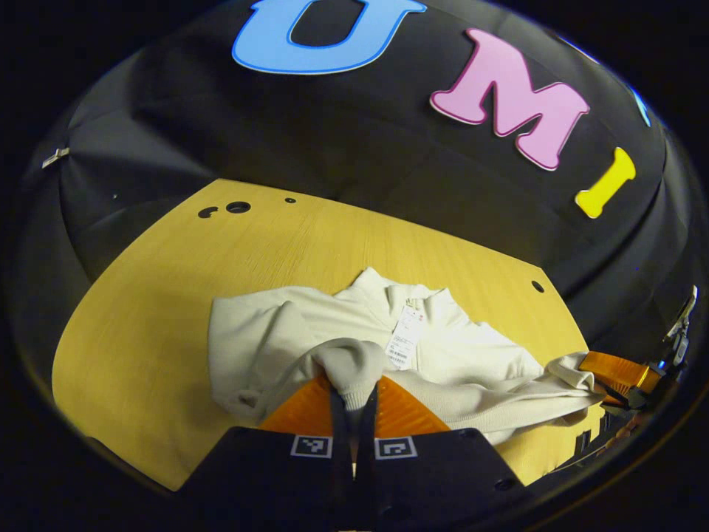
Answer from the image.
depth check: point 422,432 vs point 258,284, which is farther Point 258,284.
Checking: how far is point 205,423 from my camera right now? Approx. 151 millimetres.
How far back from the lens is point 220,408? Approx. 172 millimetres.
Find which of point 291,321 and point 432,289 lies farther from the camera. Point 432,289.
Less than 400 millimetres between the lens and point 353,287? Yes.
